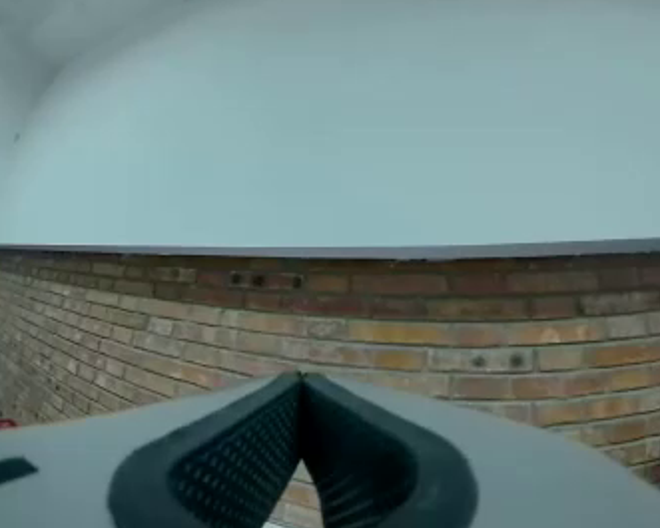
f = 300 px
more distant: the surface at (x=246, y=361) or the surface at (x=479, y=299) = the surface at (x=246, y=361)
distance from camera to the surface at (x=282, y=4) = 39 inches
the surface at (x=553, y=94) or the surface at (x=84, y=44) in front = the surface at (x=553, y=94)
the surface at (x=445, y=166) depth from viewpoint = 25 inches
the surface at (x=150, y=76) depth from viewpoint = 44 inches
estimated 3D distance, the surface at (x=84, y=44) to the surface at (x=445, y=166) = 107 inches
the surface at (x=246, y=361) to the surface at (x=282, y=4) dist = 54 inches
